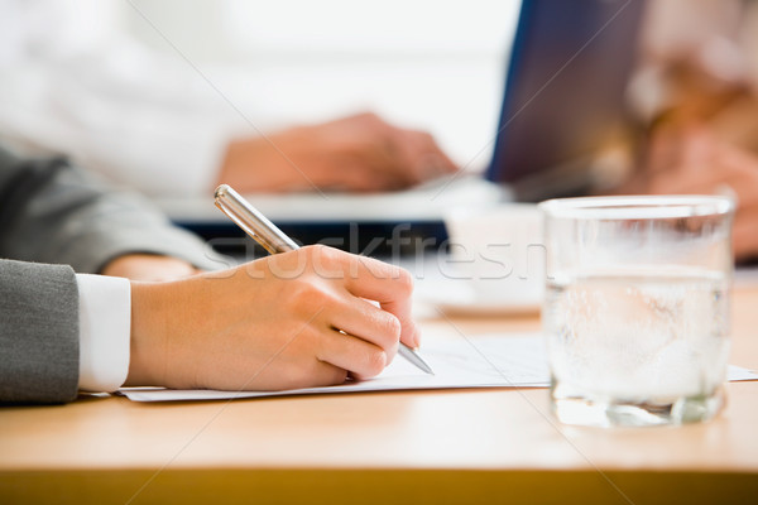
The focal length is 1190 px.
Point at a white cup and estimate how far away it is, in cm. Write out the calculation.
Position in the image: (498, 253)
Edges: (461, 208), (540, 302)
Size in the image = √((540 − 461)² + (302 − 208)²) = 123 px
Real size ≈ 8.0 cm
Distance from the camera = focal length × real size ÷ size in the image = 1190 × 8.0 ÷ 123 = 77.4 cm
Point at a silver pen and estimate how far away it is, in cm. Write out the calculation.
Position in the image: (278, 243)
Edges: (217, 190), (432, 374)
Size in the image = √((432 − 217)² + (374 − 190)²) = 283 px
Real size ≈ 13.9 cm
Distance from the camera = focal length × real size ÷ size in the image = 1190 × 13.9 ÷ 283 = 58.4 cm
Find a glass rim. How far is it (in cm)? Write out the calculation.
Position in the image: (639, 207)
Edges: (541, 207), (733, 205)
Size in the image = √((733 − 541)² + (207 − 205)²) = 192 px
Real size ≈ 7.6 cm
Distance from the camera = focal length × real size ÷ size in the image = 1190 × 7.6 ÷ 192 = 47.1 cm
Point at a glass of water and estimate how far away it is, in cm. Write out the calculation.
Position in the image: (637, 307)
Edges: (629, 423), (644, 196)
Size in the image = √((644 − 629)² + (423 − 196)²) = 227 px
Real size ≈ 8.9 cm
Distance from the camera = focal length × real size ÷ size in the image = 1190 × 8.9 ÷ 227 = 46.7 cm
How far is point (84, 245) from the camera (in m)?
0.764
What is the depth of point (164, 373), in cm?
53.9
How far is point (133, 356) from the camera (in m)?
0.540
